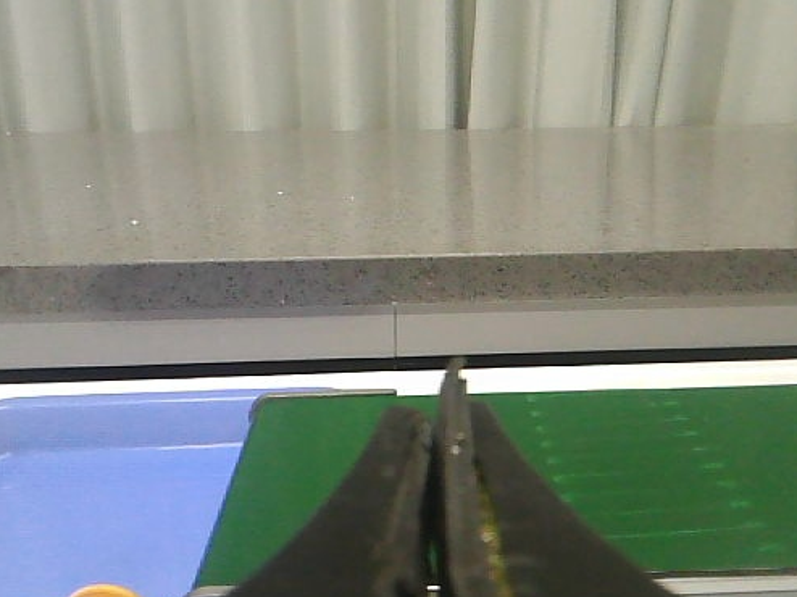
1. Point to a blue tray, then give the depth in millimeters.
column 13, row 520, 437 millimeters
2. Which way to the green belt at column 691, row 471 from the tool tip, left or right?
right
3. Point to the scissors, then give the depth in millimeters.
This photo doesn't show any scissors.
